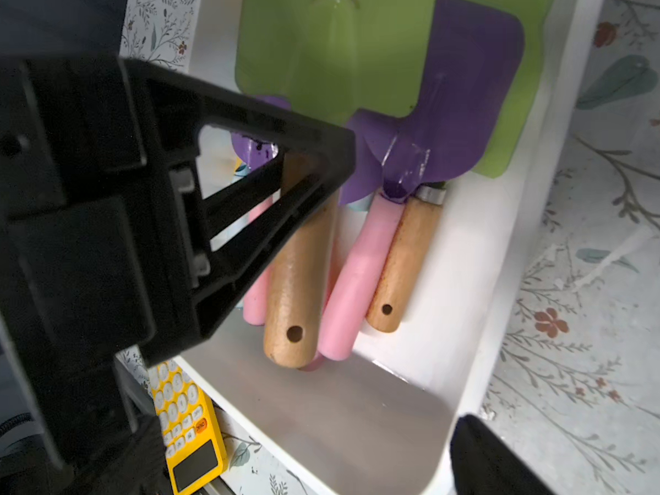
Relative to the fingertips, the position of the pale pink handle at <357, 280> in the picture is higher.
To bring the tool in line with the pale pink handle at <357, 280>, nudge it right.
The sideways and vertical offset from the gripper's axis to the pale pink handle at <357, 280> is 3 centimeters right and 3 centimeters down.
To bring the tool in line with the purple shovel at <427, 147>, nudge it right.
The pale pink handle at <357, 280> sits 21 centimeters from the camera.
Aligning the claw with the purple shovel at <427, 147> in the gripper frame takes 6 centimeters right and 4 centimeters up.
